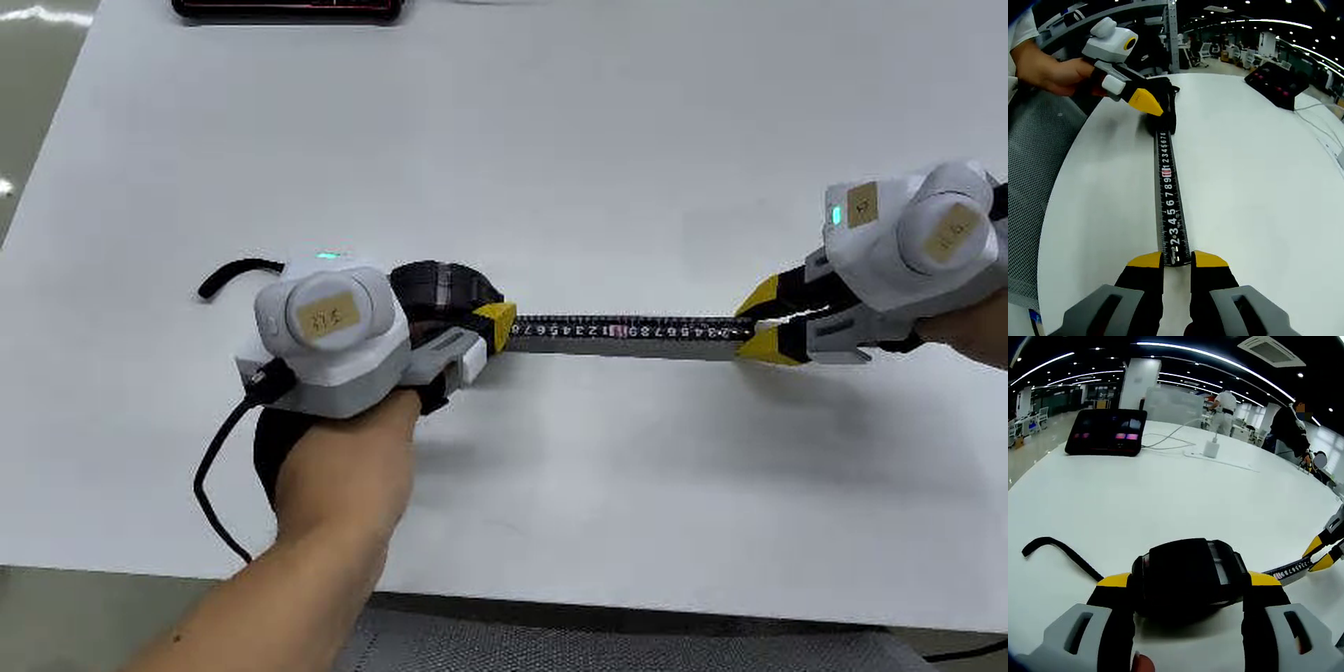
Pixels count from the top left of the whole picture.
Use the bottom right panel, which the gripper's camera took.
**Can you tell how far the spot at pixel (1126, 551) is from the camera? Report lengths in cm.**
16.3 cm.

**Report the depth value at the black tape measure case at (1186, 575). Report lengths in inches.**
2.8 in.

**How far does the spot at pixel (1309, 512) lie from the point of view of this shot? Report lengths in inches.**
13.4 in.

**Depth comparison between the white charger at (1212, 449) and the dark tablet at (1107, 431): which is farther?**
The white charger.

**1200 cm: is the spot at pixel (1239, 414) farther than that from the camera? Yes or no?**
No.

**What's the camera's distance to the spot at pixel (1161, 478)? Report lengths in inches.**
12.0 in.

